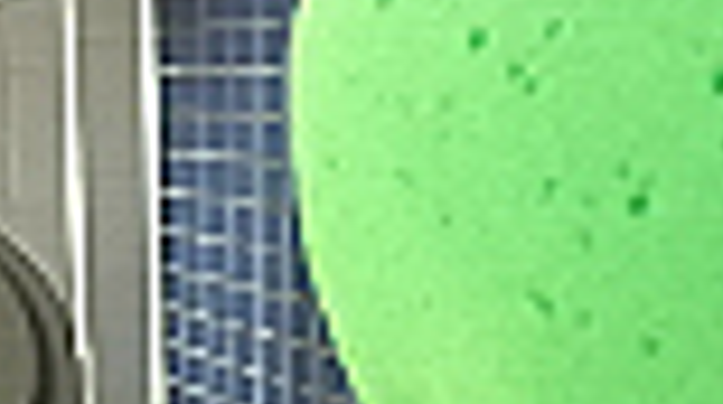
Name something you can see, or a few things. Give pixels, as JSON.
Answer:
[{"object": "sponge", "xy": [680, 183]}]

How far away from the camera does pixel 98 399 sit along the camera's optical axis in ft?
3.840

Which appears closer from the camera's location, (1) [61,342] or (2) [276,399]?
(1) [61,342]

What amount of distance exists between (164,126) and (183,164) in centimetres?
6.6

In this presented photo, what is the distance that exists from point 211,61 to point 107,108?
6.84 inches

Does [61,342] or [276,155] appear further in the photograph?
[276,155]

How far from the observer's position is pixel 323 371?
38.41 inches

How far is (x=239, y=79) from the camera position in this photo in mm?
1057

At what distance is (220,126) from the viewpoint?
1091mm

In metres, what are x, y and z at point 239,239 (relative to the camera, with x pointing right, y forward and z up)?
(-0.151, 1.080, -0.049)

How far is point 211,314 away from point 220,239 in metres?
0.107

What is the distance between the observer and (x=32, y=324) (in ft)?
0.767

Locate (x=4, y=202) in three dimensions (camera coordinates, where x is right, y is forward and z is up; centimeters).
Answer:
(-43.5, 109.1, -0.2)

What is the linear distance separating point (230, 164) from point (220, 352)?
0.252 metres

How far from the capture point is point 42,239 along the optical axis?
1122 millimetres

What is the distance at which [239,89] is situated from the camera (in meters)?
1.058

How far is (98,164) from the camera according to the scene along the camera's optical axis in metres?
1.166
